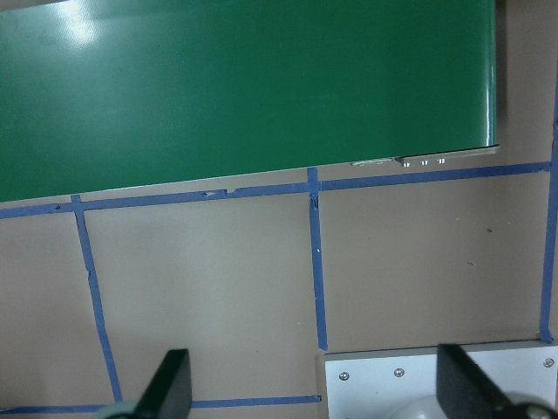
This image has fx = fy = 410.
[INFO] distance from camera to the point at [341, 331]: 44.7 centimeters.
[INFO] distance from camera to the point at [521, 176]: 39.9 centimeters.
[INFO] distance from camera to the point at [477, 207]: 40.7 centimeters.
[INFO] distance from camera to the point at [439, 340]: 44.5 centimeters.
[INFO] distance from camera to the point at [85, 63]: 32.0 centimeters.
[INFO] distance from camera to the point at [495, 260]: 42.1 centimeters.
